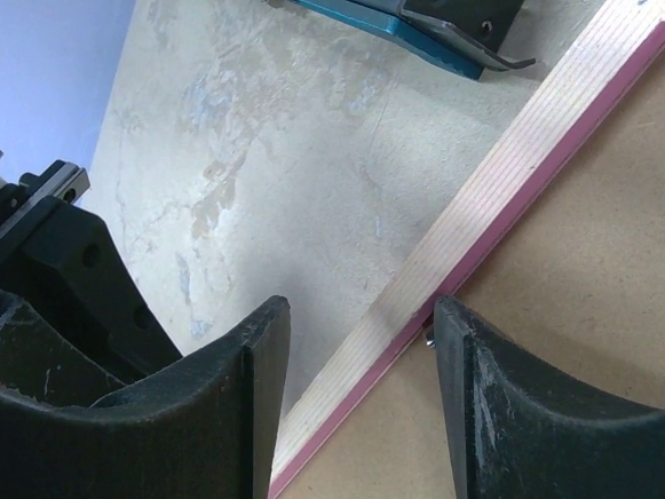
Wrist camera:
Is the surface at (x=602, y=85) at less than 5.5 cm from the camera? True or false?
False.
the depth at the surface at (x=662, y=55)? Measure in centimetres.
Approximately 11.5 cm.
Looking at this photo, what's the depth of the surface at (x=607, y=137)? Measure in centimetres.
Approximately 12.4 cm.
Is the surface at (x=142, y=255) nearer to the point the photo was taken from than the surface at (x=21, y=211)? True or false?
False.
